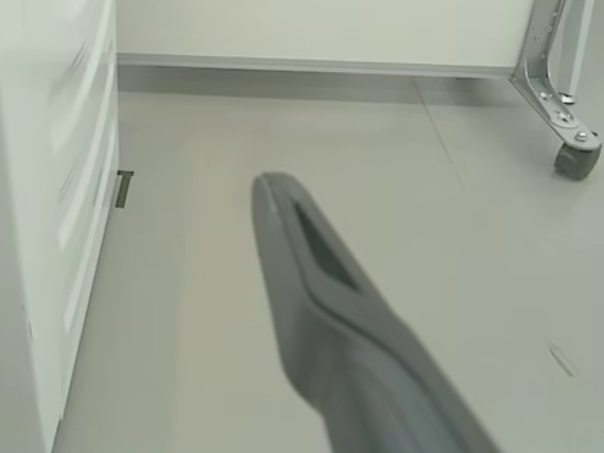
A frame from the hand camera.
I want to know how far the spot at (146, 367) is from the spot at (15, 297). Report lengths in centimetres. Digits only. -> 25.4
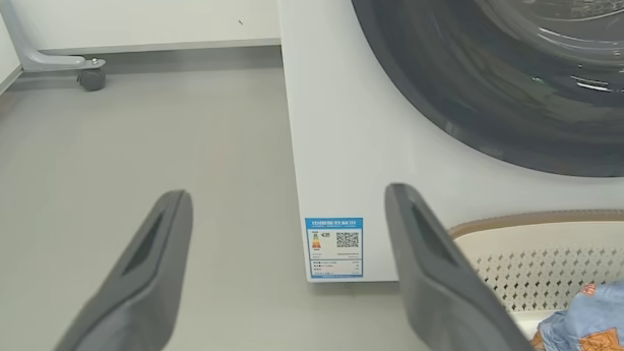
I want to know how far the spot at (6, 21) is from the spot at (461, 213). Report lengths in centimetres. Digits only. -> 92.1
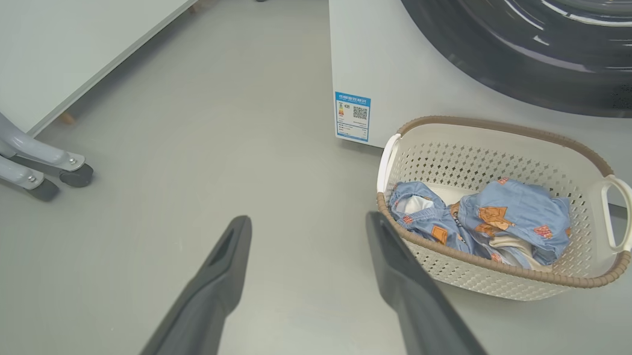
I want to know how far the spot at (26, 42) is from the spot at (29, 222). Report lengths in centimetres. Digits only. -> 36.6
